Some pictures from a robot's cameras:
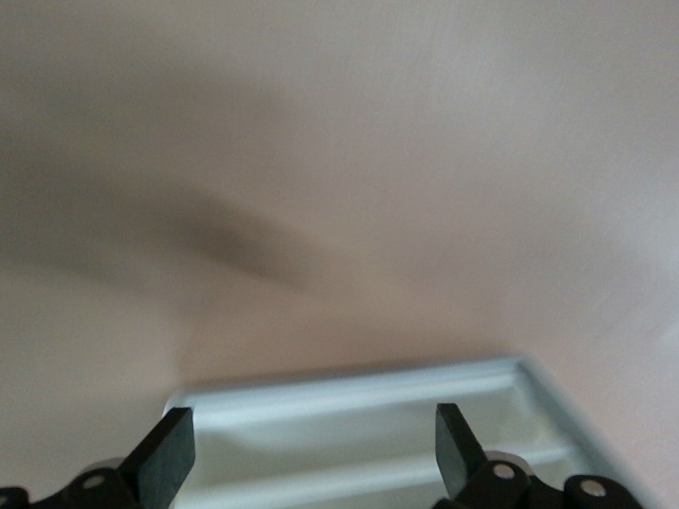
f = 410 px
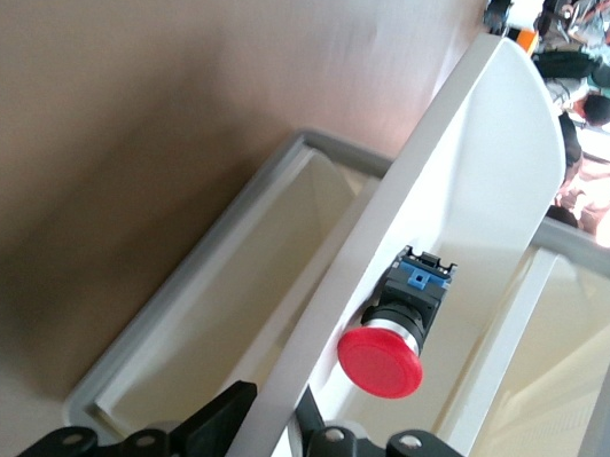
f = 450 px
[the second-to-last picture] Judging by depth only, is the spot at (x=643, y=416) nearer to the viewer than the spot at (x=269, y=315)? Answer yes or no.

no

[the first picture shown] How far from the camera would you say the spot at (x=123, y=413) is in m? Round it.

That's 0.31 metres.

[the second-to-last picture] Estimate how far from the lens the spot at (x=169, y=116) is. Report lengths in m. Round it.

Close to 0.22 metres.

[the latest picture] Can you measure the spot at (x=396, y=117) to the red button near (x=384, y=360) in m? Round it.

My estimate is 0.48 metres.

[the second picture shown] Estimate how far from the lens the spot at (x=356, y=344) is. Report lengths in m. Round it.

I'd say 0.18 metres.

